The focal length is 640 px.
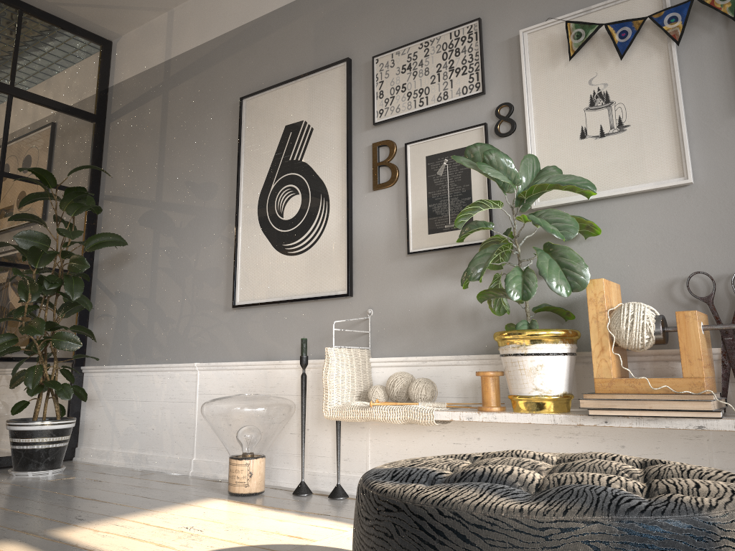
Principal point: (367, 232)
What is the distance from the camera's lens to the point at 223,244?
3647 millimetres

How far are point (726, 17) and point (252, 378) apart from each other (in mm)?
2649

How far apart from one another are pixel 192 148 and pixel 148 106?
645mm

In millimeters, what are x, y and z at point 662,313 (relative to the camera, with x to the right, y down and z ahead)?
(1029, 285, 2213)

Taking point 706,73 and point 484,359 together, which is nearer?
point 706,73

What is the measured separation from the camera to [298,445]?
307 cm

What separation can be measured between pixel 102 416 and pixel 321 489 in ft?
6.15

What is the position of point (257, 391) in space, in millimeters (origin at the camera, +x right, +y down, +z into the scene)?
(-571, 825, 3289)

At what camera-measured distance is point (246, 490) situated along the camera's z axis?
2800 mm

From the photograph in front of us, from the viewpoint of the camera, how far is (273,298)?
3.31 metres

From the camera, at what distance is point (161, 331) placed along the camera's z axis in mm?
3845

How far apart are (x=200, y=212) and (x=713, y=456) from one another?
2.89 metres

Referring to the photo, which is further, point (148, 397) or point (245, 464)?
point (148, 397)

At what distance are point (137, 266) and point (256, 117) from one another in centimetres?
131

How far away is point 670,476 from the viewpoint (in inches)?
44.8

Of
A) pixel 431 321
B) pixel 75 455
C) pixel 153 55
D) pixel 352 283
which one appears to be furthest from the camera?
pixel 153 55

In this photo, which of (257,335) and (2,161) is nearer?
(257,335)

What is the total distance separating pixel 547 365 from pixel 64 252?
2.84 metres

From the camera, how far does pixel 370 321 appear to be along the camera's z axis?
9.64ft

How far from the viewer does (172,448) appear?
360 centimetres

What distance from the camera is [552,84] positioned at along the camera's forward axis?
8.48 feet

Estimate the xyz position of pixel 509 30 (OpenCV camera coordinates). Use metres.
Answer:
(0.62, -0.88, 2.77)

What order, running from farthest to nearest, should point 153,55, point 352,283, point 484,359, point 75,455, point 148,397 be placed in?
point 153,55
point 75,455
point 148,397
point 352,283
point 484,359
